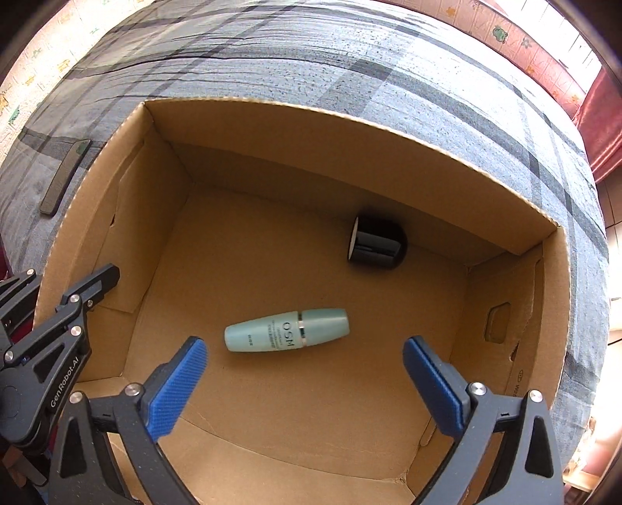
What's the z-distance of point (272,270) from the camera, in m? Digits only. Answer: 0.191
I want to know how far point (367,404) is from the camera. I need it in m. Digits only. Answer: 0.166
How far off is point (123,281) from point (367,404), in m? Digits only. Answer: 0.222
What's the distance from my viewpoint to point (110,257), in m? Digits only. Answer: 0.134
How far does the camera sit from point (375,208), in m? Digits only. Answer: 0.159
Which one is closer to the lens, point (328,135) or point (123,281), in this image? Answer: point (328,135)
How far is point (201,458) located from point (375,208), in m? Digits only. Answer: 0.260
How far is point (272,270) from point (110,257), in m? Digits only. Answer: 0.132
